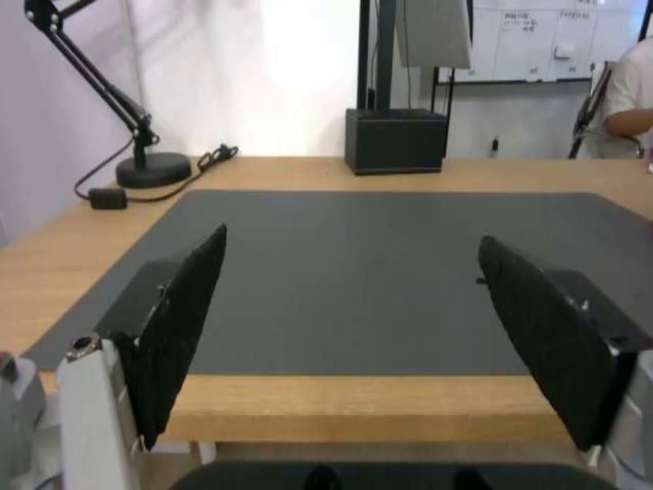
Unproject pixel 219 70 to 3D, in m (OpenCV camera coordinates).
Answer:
(-0.251, -0.315, 0.782)

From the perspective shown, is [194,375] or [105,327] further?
[194,375]

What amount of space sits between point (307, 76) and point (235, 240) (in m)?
0.45

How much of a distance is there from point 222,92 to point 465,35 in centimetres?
133.7

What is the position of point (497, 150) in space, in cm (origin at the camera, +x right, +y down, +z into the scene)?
(156.1, -65.8, 297.5)

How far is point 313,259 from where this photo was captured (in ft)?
1.39

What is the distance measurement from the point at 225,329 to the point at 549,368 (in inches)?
11.02

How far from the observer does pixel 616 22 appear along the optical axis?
2.54m

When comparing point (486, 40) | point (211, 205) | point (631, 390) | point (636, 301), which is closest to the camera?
point (631, 390)

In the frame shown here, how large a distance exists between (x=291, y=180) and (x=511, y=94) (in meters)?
2.87

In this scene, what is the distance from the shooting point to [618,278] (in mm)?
394

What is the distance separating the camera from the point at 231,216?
532mm

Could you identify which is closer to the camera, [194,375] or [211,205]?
[194,375]

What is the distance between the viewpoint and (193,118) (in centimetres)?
81.2

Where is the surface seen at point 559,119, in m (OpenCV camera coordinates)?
(2.070, -0.844, 2.887)

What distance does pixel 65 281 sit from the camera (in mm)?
381

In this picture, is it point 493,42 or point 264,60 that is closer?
point 264,60

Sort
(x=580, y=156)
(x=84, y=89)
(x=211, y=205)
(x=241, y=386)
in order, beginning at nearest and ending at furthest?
1. (x=241, y=386)
2. (x=211, y=205)
3. (x=84, y=89)
4. (x=580, y=156)

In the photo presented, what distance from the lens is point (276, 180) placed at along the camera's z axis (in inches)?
27.01

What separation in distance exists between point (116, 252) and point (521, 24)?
305.3 cm

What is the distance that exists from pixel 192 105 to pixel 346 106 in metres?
0.38

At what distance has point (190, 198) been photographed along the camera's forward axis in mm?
594

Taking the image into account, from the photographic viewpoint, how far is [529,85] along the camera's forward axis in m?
2.81
